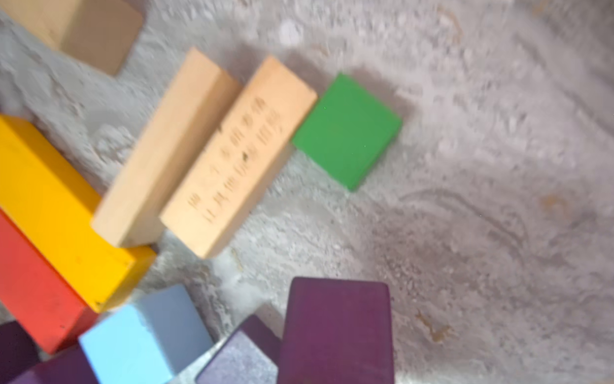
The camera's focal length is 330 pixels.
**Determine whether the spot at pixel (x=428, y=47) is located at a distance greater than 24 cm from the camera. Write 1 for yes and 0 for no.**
0

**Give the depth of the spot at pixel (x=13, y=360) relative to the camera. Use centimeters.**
15.6 cm

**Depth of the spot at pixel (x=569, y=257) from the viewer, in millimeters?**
116 mm

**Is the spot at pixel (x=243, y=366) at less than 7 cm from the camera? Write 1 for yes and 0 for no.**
0

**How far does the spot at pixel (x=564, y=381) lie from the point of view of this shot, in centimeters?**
11.4 cm

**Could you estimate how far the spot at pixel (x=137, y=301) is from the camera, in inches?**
4.8 in

